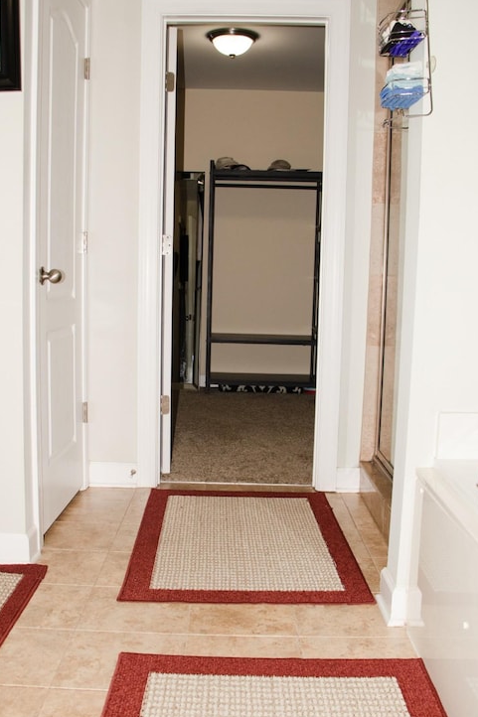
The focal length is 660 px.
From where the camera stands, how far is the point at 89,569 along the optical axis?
2.24 m

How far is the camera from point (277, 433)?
418 centimetres

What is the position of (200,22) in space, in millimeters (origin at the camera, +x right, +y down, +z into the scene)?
(-172, -1490, 2894)

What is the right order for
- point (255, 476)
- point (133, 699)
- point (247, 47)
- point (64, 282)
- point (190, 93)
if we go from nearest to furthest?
1. point (133, 699)
2. point (64, 282)
3. point (255, 476)
4. point (247, 47)
5. point (190, 93)

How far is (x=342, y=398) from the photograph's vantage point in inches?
120

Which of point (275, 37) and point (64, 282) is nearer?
point (64, 282)

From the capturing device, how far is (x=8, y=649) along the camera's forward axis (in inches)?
68.9

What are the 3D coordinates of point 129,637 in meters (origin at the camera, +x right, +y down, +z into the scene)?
(-0.31, 0.78, 1.84)

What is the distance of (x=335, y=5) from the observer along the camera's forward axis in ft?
9.36

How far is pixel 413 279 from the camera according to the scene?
1.82 m

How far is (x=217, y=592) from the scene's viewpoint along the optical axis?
210 cm

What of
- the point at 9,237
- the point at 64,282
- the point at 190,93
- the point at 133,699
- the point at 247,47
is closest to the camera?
the point at 133,699

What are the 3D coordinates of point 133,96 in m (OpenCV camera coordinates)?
(-0.47, -1.17, 2.91)

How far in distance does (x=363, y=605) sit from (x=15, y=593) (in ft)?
3.56

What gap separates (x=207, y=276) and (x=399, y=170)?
3.06 meters

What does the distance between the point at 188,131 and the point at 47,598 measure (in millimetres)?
4540

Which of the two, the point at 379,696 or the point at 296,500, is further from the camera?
the point at 296,500

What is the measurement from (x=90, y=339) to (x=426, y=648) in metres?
1.94

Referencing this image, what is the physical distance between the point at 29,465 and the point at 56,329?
569 millimetres

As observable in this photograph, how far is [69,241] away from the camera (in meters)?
2.69

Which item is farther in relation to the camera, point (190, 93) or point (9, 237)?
point (190, 93)

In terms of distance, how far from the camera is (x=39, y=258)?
230 centimetres

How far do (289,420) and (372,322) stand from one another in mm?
1654
